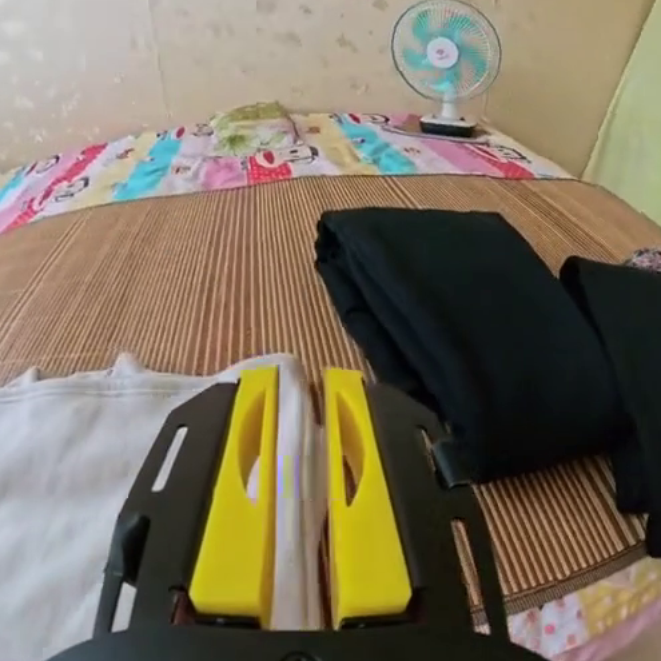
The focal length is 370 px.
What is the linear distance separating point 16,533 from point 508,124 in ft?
6.359

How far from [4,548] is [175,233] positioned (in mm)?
561

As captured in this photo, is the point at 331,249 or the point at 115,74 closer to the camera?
the point at 331,249

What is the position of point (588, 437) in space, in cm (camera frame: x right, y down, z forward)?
(21.4, 8.0, 26.0)

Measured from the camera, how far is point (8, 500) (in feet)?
0.750

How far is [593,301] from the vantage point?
13.29 inches

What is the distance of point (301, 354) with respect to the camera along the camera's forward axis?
0.399 metres

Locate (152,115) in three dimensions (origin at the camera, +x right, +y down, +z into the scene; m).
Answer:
(-0.684, -0.881, 1.283)

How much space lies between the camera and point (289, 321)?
445 mm

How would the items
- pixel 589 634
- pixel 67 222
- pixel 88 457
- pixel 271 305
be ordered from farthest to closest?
pixel 67 222, pixel 271 305, pixel 88 457, pixel 589 634

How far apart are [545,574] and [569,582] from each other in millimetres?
23

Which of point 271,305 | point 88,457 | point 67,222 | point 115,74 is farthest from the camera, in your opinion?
point 115,74

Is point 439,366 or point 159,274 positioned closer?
point 439,366

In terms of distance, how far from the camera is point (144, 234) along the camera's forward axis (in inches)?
25.11

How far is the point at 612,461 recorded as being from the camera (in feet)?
0.913

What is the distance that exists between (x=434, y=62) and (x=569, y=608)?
1.433 metres

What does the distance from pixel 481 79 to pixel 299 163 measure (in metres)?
0.745

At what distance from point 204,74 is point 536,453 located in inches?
62.37

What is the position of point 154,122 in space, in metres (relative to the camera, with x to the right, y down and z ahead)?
(-0.684, -0.858, 1.300)

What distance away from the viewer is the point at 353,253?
420mm

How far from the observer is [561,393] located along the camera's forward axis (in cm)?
27.0

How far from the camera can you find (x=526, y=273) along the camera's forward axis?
375 mm

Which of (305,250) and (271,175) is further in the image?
(271,175)
